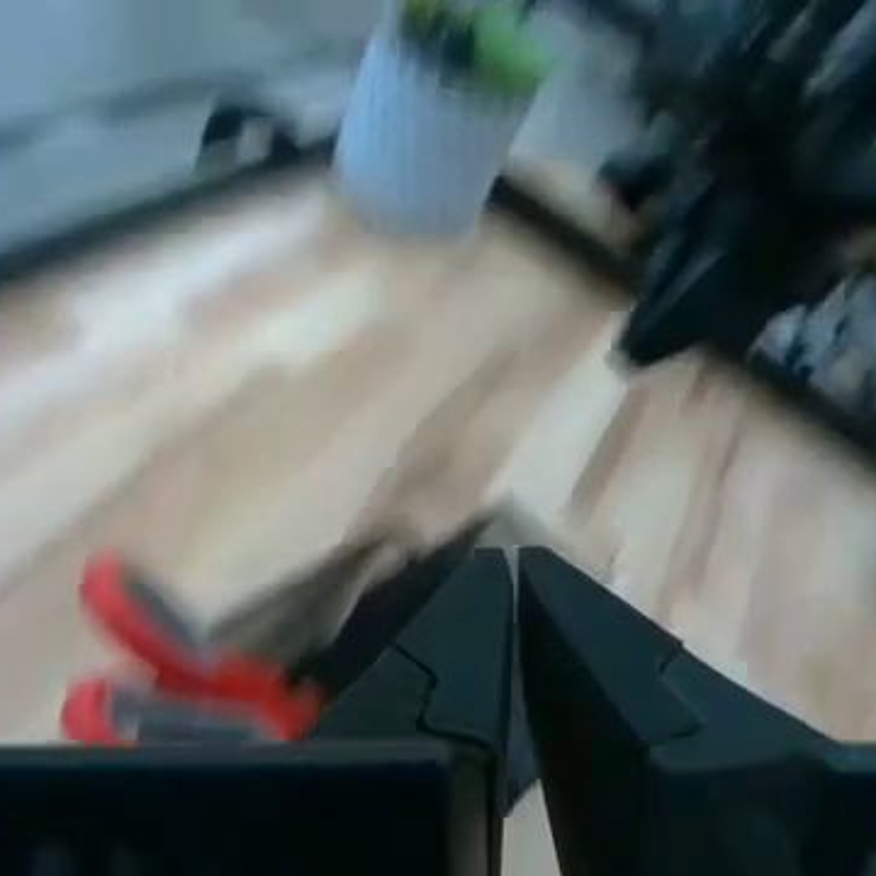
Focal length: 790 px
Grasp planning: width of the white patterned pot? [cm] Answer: ~12.6 cm
